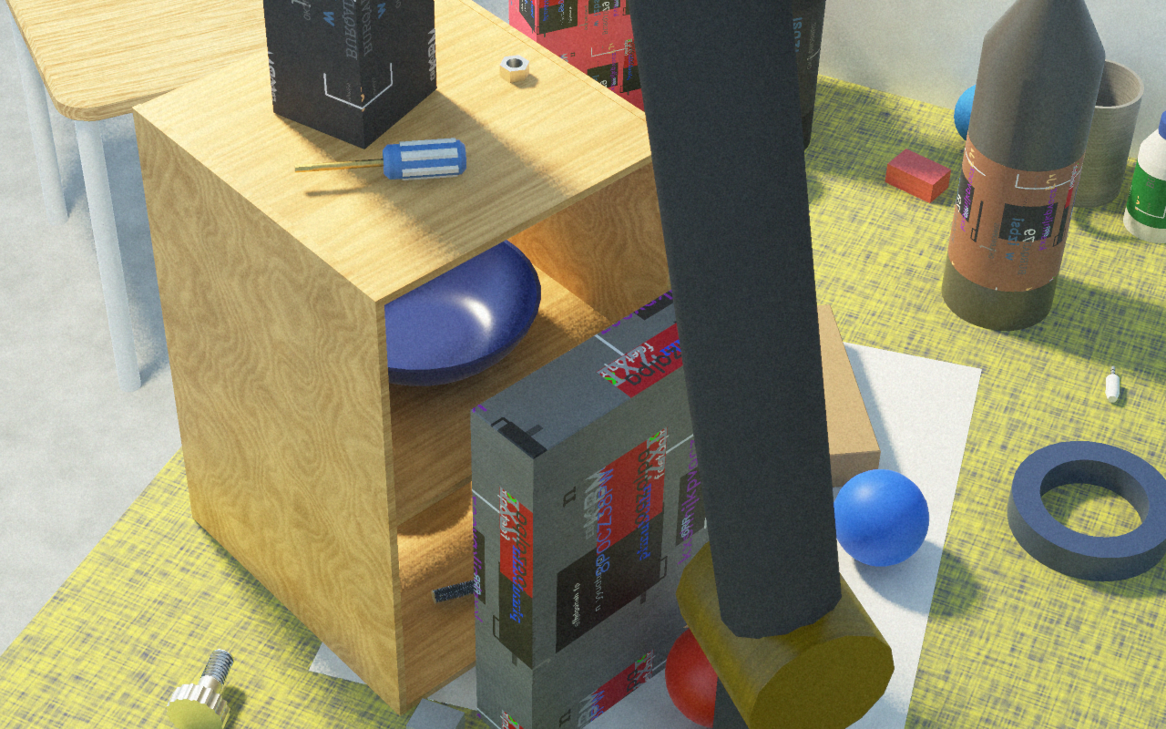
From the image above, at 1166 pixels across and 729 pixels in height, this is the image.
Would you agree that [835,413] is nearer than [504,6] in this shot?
Yes

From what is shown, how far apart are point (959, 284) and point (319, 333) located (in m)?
0.64

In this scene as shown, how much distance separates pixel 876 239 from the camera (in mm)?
1764

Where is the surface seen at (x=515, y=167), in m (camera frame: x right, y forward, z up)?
(-0.039, 1.245, 0.114)

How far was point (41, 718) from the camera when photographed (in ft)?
4.53

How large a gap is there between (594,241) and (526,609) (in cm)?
25.3

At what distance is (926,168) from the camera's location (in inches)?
71.07

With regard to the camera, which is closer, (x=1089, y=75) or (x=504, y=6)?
(x=1089, y=75)

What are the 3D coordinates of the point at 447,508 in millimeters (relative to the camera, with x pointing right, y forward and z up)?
(-95, 1518, -102)

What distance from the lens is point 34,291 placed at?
2.96 m

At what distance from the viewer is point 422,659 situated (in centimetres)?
141.6

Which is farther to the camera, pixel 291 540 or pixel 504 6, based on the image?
pixel 504 6

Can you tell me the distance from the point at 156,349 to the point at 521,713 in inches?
64.86

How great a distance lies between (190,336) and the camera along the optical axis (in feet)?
4.49

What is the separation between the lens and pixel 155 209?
1322 mm

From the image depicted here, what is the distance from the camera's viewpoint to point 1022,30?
152.6cm

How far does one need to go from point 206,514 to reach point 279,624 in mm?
103
